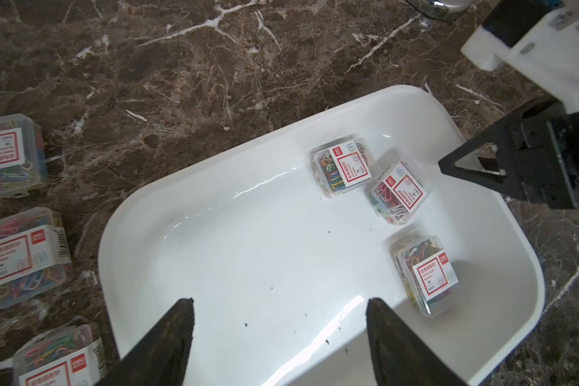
Relative to the fingertips, is the large shallow white plastic tray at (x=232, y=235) or the label at (x=434, y=272) nearer? Format: JSON
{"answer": "large shallow white plastic tray"}
